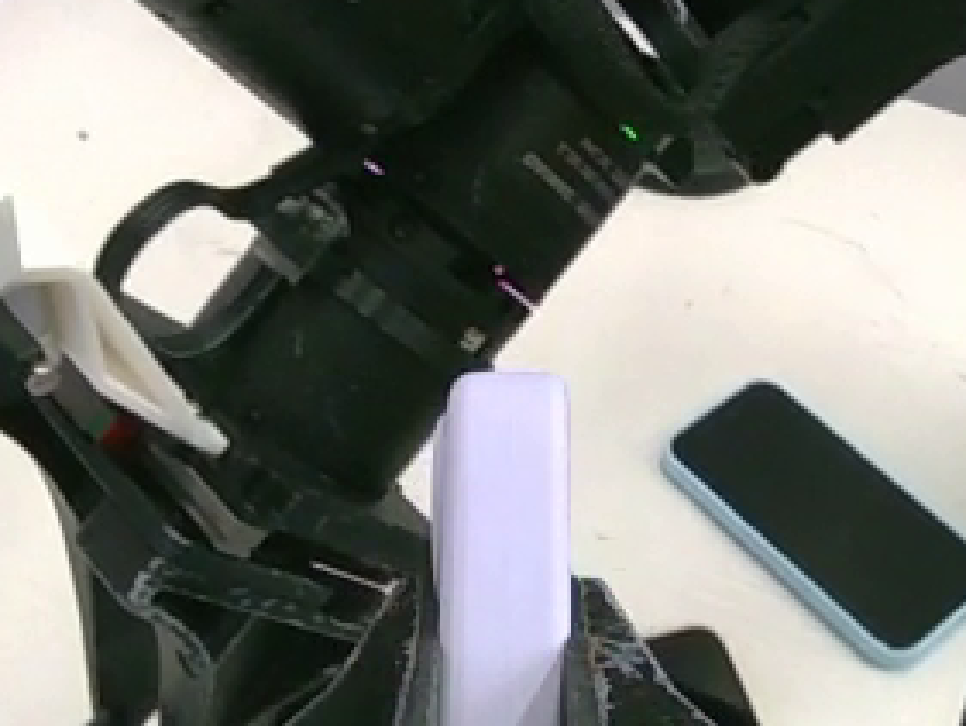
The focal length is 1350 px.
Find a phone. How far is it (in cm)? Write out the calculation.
Location: (864, 552)
Edge pixels: (698, 420), (951, 627)
Size in pixels = sqrt((951 - 698)**2 + (627 - 420)**2) = 327 px
Real size ~ 14.7 cm
Depth = focal length * real size / size in pixels = 1350 * 14.7 / 327 = 60.7 cm
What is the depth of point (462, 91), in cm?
26.3
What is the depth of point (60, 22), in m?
0.828
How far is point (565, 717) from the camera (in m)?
0.116
